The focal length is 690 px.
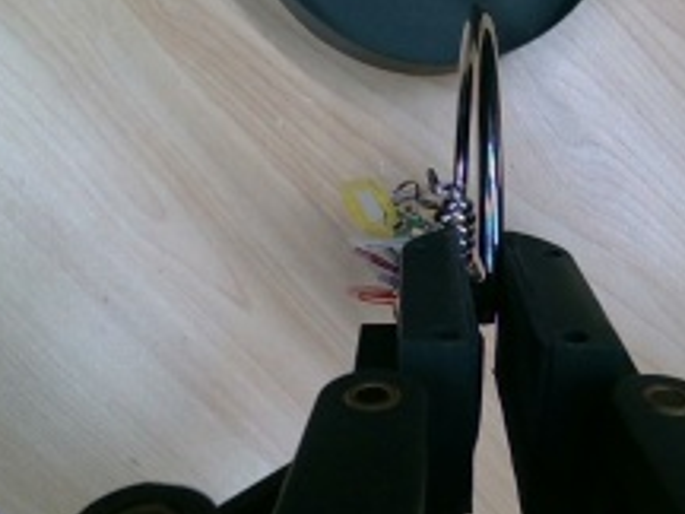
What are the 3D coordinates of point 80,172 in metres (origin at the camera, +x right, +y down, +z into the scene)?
(-0.103, -0.033, 0.288)

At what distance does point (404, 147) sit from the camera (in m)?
0.295

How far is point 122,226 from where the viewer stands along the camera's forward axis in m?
0.291

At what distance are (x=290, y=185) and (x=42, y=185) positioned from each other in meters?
0.096

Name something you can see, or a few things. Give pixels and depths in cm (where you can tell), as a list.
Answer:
- charms (382, 223): 29.8 cm
- metal key ring (477, 125)

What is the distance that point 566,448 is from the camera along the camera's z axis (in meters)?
0.079

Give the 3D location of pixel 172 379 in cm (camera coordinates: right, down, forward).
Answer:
(-7.0, 5.2, 30.0)

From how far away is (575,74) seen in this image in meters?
0.296

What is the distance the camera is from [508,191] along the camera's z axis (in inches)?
11.83

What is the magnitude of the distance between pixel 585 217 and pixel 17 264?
24.0cm

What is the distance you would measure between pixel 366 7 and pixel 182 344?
0.159 meters

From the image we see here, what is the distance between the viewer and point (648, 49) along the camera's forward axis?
29.7cm

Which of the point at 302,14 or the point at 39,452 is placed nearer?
the point at 302,14

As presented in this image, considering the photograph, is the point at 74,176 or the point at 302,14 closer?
the point at 302,14

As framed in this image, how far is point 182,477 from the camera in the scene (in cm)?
30.5

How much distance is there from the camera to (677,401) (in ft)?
0.231

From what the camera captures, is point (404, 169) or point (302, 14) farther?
point (404, 169)

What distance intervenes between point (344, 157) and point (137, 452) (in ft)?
0.501
